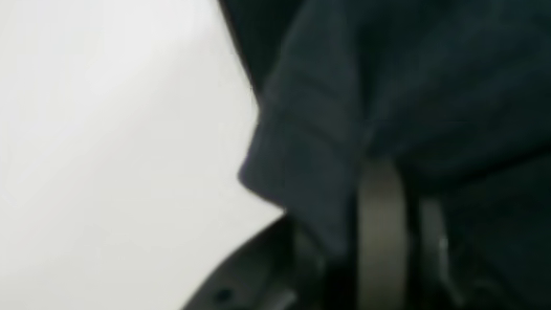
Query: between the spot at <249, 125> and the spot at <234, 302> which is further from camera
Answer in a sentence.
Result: That's the spot at <249, 125>.
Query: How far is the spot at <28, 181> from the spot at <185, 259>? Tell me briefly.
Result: About 6.8 centimeters, straight-line.
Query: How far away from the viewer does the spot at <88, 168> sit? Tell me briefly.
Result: Depth: 21.1 centimeters.
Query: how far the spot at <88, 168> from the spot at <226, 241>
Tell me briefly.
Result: Roughly 5.7 centimeters.
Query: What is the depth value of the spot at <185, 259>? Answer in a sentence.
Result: I'd say 19.7 centimeters.
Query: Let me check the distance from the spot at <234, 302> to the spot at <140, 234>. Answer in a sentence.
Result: That's roughly 12.5 centimeters.
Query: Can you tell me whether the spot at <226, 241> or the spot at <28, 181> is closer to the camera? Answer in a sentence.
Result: The nearer one is the spot at <226, 241>.
